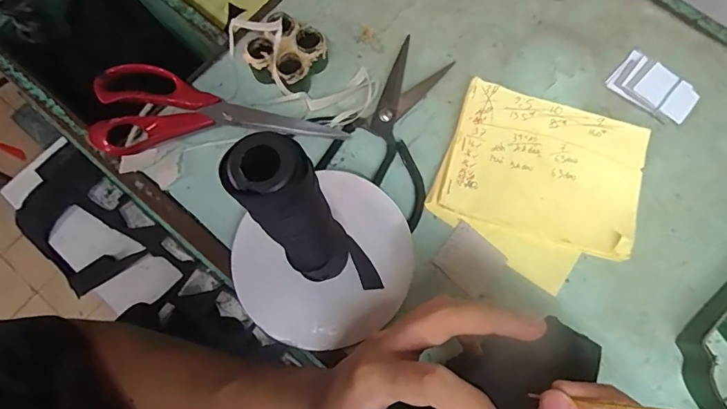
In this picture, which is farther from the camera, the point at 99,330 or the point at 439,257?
the point at 99,330

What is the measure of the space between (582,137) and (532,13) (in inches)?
5.05

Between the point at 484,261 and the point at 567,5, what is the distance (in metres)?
0.253

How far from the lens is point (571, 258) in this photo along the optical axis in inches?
14.38

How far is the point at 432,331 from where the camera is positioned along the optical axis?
259mm

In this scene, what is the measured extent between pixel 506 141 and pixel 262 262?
21.8 cm

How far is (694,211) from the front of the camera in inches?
14.87

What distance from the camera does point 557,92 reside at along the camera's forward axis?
0.398m

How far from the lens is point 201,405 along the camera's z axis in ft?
1.151

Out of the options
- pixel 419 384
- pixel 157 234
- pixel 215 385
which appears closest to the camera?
pixel 419 384

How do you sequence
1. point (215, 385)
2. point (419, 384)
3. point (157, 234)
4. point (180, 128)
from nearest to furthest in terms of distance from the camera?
point (419, 384), point (215, 385), point (180, 128), point (157, 234)

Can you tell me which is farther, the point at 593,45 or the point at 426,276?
the point at 593,45

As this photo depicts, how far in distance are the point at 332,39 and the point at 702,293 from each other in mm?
367

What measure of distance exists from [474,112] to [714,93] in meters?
0.213

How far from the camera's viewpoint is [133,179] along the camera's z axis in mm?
391

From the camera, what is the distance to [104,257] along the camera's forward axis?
27.24 inches

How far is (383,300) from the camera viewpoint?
355 mm

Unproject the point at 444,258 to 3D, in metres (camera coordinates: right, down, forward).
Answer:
(0.063, 0.042, 0.368)

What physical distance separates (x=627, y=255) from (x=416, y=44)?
24.8cm

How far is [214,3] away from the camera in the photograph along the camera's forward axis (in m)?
0.659

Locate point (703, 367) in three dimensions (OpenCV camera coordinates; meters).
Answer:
(0.239, 0.114, 0.330)

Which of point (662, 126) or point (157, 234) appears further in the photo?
point (157, 234)

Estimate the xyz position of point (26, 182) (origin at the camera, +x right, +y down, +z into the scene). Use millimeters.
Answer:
(-519, -35, 722)
